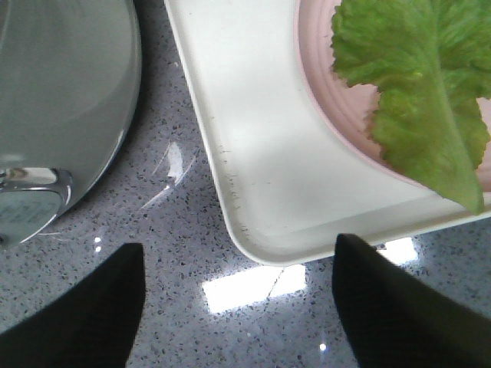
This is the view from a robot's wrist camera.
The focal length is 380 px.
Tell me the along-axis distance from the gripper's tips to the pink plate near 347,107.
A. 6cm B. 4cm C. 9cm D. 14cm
D.
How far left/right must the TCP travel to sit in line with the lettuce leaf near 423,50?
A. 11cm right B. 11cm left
A.
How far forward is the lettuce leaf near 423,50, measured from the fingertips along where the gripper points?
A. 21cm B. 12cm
B.
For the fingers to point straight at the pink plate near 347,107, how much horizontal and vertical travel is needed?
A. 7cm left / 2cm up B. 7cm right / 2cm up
B.
